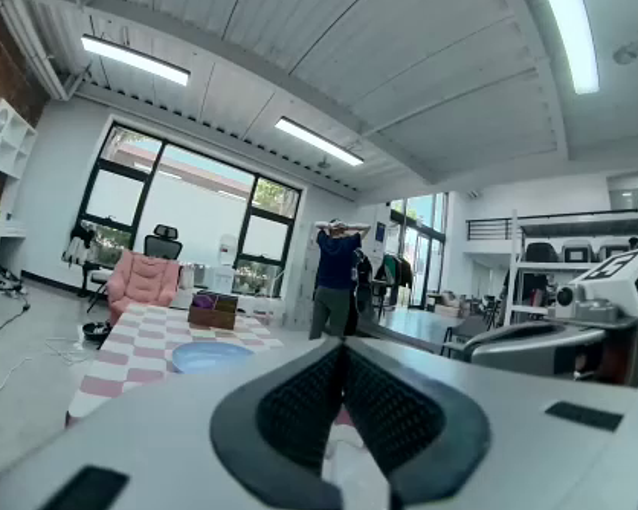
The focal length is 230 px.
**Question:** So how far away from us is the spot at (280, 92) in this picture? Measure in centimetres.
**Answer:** 192.0 cm

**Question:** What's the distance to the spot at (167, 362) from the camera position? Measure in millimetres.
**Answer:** 552 mm

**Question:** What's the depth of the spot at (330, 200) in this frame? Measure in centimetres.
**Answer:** 464.8 cm

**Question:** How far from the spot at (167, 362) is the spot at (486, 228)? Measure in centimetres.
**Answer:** 676.6 cm

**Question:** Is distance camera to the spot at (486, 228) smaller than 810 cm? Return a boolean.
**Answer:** true

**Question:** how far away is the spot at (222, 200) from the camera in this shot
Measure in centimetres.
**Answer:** 383.6 cm

